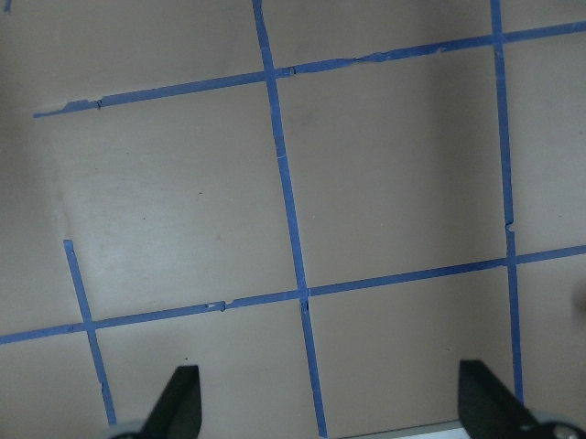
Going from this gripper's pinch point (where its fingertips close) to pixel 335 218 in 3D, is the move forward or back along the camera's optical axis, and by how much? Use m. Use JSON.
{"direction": "forward", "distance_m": 0.311}

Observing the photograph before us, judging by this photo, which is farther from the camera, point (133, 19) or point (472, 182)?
point (472, 182)

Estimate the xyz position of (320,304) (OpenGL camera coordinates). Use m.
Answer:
(0.029, -0.097, -0.489)

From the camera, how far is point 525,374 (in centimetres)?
51.1

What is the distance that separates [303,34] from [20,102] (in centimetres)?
30.3

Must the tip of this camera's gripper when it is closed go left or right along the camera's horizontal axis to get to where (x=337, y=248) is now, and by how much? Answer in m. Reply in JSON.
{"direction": "right", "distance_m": 0.036}

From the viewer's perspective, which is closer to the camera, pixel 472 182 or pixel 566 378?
pixel 472 182

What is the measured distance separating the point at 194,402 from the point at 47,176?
40.9cm

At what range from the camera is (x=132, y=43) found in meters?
0.434

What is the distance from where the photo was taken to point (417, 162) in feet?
1.516

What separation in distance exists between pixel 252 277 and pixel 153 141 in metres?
0.183

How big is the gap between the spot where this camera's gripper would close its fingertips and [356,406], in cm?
39.7

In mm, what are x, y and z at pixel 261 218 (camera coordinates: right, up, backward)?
(-37, 2, -470)

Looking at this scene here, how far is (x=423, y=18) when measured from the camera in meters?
0.436

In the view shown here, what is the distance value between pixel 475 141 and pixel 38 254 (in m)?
0.495

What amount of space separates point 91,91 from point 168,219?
0.155m

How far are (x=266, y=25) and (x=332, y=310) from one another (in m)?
0.317

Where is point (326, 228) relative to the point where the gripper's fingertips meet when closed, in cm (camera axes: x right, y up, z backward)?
(2.3, 4.8, -31.3)

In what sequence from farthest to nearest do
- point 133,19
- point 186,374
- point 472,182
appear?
point 472,182 → point 133,19 → point 186,374

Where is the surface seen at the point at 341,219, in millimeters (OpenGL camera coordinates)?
(52, 1, -472)

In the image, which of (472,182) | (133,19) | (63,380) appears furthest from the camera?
(63,380)

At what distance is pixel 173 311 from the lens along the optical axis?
0.487 metres

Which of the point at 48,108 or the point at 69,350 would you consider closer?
the point at 48,108

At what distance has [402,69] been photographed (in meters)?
0.444

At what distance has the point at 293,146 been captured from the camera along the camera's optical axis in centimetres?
45.7

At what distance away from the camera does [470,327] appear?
1.635 feet

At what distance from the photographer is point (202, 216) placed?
468 millimetres
